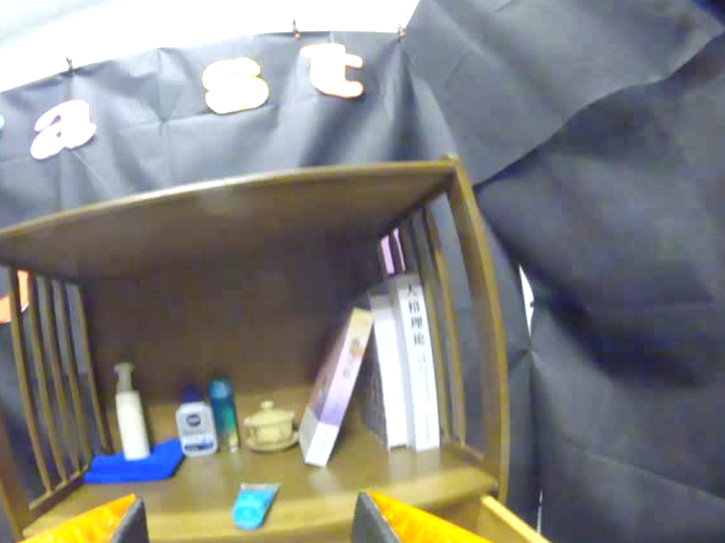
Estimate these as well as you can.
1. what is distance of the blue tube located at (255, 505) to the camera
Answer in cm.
34.0 cm
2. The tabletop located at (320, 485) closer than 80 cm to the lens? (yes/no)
Yes
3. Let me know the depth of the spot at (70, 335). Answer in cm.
52.0 cm
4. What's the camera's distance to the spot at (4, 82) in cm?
103.9 cm
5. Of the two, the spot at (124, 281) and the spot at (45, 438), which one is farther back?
The spot at (124, 281)
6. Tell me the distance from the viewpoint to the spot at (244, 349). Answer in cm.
67.4 cm
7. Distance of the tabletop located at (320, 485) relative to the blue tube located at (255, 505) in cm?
11.2 cm
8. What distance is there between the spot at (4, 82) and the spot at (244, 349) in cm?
167.8 cm
